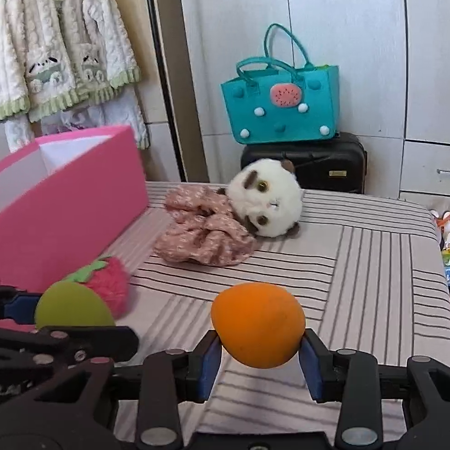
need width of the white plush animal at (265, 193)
~67 mm
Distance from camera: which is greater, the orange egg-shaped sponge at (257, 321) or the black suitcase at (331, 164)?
the black suitcase
